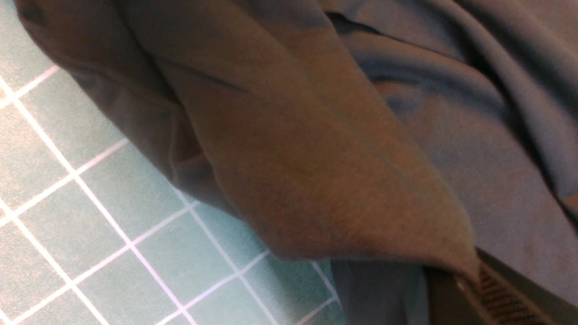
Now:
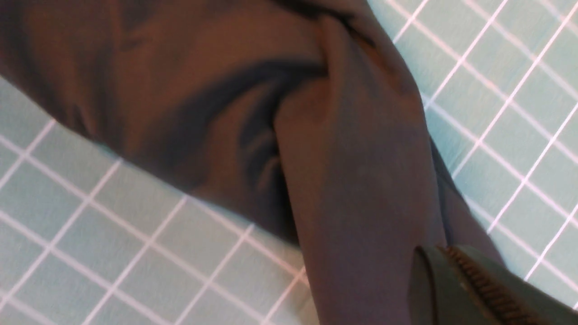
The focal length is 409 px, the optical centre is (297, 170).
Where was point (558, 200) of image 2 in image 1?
out of view
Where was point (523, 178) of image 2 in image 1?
out of view
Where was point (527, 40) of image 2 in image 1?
out of view
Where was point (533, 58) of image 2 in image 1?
out of view
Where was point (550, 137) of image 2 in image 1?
out of view
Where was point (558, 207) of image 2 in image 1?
out of view
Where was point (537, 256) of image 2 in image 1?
out of view
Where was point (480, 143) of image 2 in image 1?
out of view
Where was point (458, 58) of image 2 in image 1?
out of view
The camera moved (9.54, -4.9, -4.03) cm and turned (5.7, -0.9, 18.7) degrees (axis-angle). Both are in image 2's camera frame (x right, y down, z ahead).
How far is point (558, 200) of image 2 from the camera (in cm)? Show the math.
Match in image 1: out of view, so can't triangulate
Depth by eye ≈ 31.1 cm
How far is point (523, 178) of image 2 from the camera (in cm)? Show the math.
Match in image 1: out of view, so can't triangulate
Depth by eye ≈ 30.5 cm
